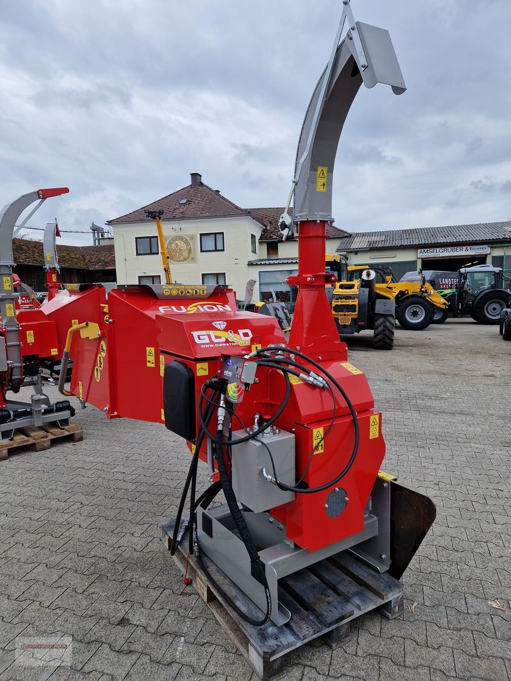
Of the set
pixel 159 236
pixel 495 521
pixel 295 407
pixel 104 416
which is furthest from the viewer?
pixel 104 416

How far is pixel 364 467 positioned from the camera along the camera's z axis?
7.18 feet

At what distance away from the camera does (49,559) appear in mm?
2803

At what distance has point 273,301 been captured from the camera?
15859mm

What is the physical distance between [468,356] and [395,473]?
23.8 ft

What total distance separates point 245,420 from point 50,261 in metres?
6.84

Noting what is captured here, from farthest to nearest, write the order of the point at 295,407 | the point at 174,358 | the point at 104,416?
the point at 104,416, the point at 174,358, the point at 295,407

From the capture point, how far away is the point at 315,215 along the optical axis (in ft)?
7.19

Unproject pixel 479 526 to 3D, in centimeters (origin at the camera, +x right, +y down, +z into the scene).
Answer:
(162, 134, 311)

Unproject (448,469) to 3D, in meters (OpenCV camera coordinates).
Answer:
(1.82, 1.21, 4.06)

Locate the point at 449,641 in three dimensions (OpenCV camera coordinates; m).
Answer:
(0.95, 1.48, 2.12)

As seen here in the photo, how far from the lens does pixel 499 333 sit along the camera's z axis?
1366 cm

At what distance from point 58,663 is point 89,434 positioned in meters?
3.37

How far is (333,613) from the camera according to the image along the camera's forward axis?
2.08 m

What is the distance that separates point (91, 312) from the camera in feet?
11.7

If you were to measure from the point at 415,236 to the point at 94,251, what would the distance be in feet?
72.0

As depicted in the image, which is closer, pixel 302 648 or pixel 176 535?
pixel 302 648

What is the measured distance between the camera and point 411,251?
2447cm

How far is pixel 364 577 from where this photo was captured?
2311 millimetres

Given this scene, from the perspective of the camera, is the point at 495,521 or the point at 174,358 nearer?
the point at 174,358

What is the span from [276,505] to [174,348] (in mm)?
1042

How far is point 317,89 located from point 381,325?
934 centimetres

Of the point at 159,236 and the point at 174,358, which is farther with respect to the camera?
the point at 159,236
